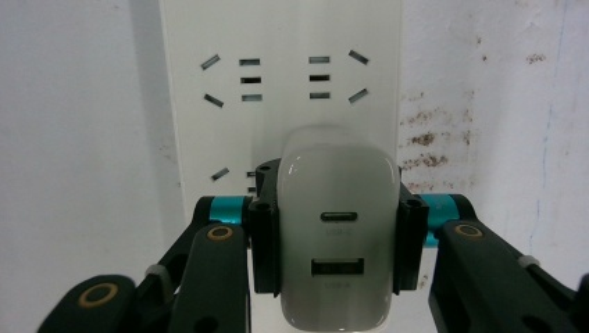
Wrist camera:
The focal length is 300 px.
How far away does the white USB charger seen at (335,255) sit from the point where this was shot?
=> The camera is 0.079 m from the white USB charger seen at (335,255).
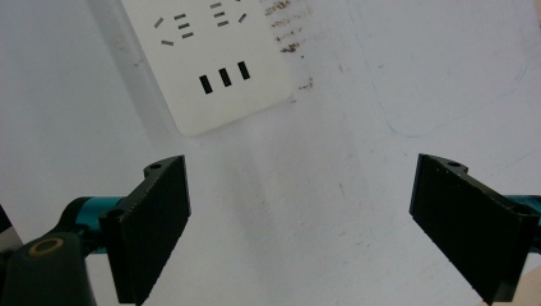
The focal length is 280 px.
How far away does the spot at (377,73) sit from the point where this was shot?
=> The camera is 0.243 m from the spot at (377,73).
